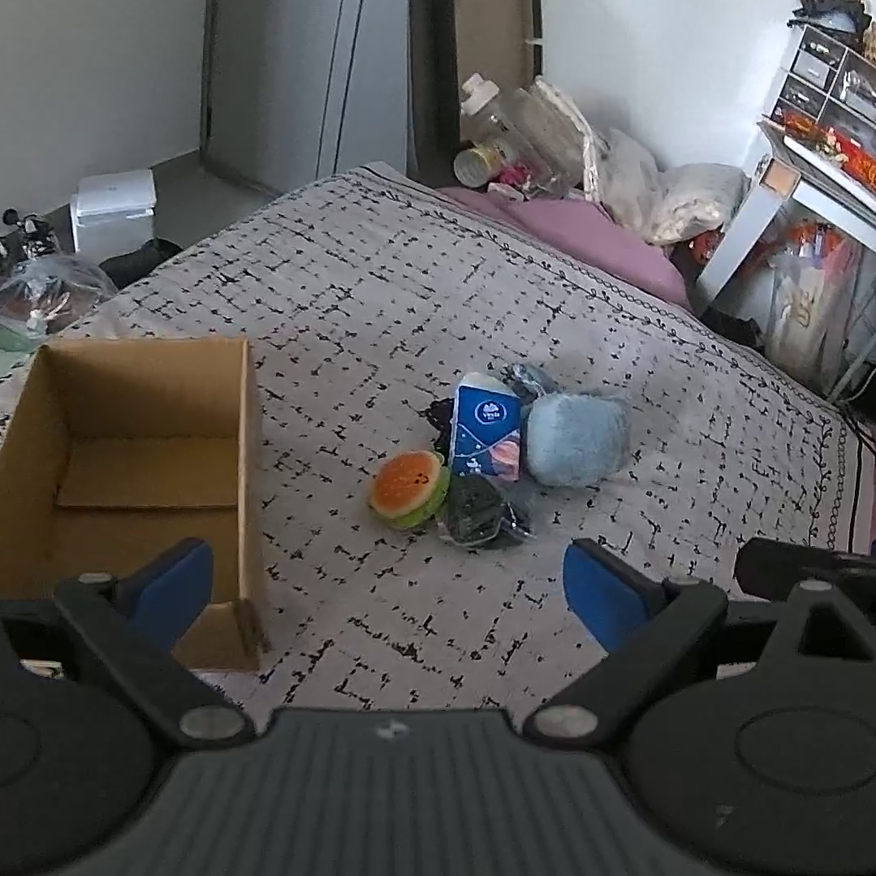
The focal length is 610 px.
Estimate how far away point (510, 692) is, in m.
0.332
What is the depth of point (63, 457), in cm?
39.3
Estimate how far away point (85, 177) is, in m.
1.328
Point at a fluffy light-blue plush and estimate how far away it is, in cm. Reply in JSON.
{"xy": [576, 440], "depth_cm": 40.8}
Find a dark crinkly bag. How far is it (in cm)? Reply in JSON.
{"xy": [478, 521], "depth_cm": 37.7}
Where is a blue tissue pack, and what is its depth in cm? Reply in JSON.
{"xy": [484, 432], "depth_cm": 43.5}
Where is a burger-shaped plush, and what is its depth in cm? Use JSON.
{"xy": [409, 489], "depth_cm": 39.7}
